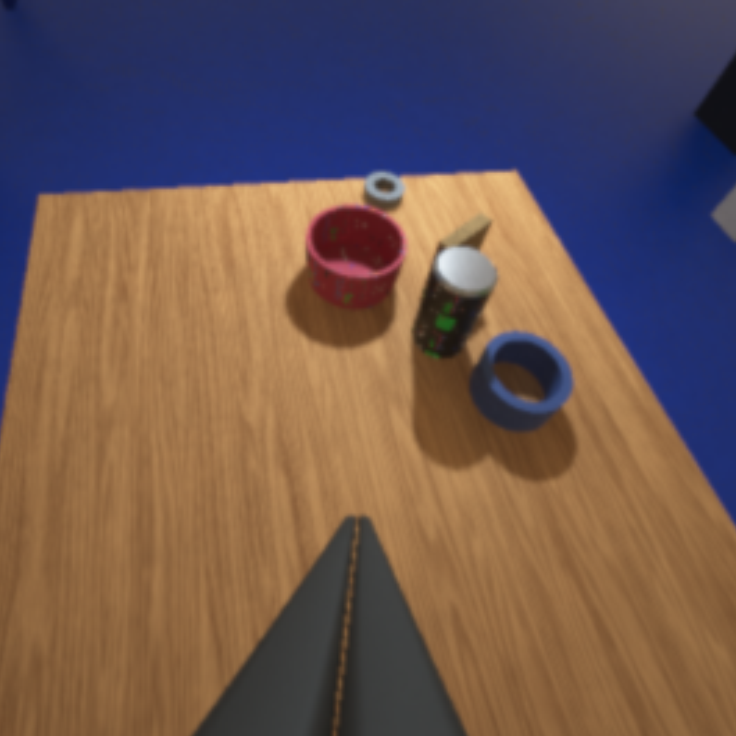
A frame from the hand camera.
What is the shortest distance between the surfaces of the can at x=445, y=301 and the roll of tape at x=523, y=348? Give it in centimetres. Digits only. 2.2
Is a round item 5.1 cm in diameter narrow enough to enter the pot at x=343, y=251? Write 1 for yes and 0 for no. 1
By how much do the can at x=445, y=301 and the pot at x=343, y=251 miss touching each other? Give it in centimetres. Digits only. 4.3
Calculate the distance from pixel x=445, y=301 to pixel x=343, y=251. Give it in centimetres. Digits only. 20.4
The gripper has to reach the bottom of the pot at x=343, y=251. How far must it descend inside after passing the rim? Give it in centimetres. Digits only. 6.1
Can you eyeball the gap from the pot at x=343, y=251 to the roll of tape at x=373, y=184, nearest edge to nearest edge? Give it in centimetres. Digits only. 7.6
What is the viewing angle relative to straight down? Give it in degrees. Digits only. 32
